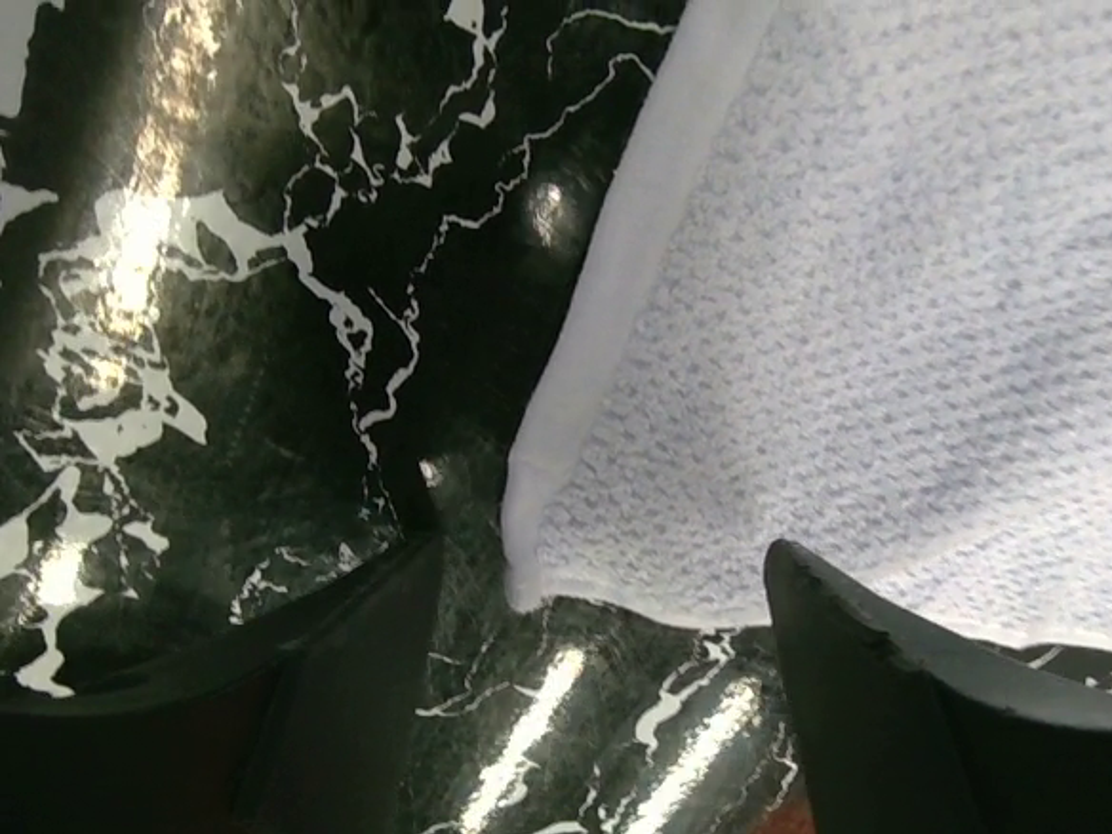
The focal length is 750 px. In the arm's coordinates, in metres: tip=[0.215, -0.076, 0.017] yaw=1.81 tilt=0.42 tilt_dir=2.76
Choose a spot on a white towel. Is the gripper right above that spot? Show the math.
White towel: at (895, 318)
Where the gripper would land: (590, 530)
Error right in the picture ≈ 0.064 m
Error up in the picture ≈ 0.042 m
Picture right, in the arm's axes = (cos(yaw), sin(yaw)) = (cos(1.81), sin(1.81)) = (-0.237, 0.972)
Picture up, in the arm's axes = (-sin(yaw), cos(yaw)) = (-0.972, -0.237)
Move = error right · picture right + error up · picture up = 0.064 · (-0.237, 0.972) + 0.042 · (-0.972, -0.237) = (-0.056, 0.052) m
Goal = tip + move = (0.215, -0.076) + (-0.056, 0.052) = (0.159, -0.024) m
Length of the move = √((-0.056)² + 0.052²) = 0.076 m
Lined up (within 0.02 m)? 0.076 ≥ 0.02, so no
